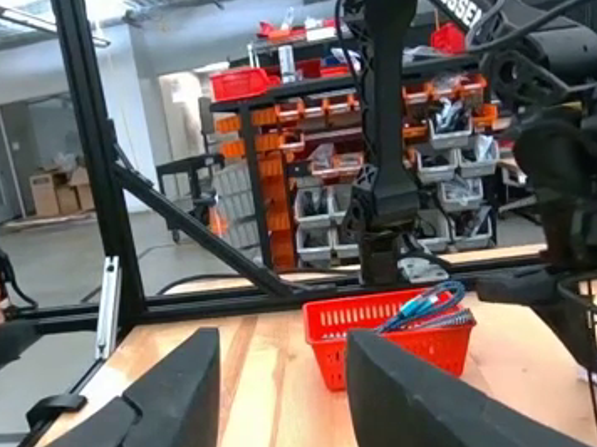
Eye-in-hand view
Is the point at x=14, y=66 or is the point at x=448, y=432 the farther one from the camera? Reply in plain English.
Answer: From the camera's viewpoint, the farther of the point at x=14, y=66 and the point at x=448, y=432 is the point at x=14, y=66.
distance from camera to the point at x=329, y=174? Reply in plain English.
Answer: From the lens, the point at x=329, y=174 is about 2.54 m away.
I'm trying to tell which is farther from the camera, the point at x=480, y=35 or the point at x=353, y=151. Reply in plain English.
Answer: Between the point at x=480, y=35 and the point at x=353, y=151, the more distant from the lens is the point at x=353, y=151.
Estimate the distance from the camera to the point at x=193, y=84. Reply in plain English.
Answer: The estimated depth of the point at x=193, y=84 from the camera is 4.76 m.
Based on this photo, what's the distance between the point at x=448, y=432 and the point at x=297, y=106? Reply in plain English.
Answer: The point at x=448, y=432 and the point at x=297, y=106 sit about 2.59 m from each other.
